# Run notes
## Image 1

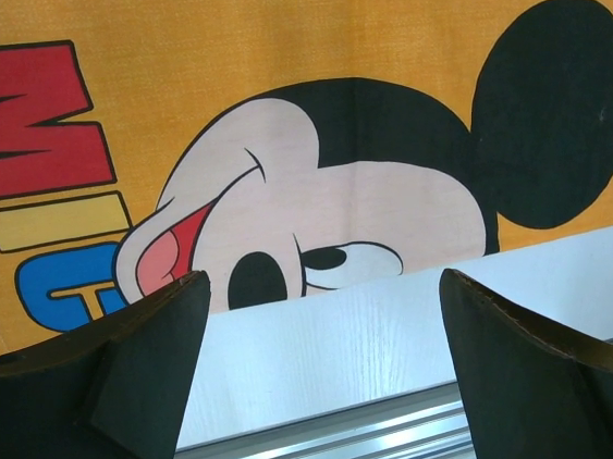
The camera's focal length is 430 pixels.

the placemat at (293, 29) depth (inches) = 9.0
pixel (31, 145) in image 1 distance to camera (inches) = 9.0
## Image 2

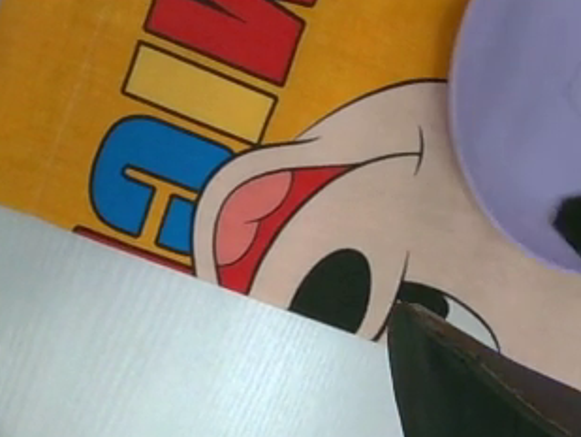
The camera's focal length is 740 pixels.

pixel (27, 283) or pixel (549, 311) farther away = pixel (549, 311)
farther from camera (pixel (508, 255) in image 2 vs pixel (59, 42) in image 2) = pixel (508, 255) in image 2
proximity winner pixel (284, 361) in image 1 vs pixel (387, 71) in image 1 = pixel (387, 71) in image 1
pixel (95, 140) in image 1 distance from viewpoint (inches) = 9.2
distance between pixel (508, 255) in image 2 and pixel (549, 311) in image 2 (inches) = 1.7
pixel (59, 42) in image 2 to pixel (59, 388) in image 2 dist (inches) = 6.7
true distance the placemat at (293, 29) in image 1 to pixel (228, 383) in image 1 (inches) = 10.0
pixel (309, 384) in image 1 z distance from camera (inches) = 13.8
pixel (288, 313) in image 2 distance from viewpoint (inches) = 15.3
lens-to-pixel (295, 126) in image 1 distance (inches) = 9.9
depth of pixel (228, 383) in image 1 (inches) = 13.0
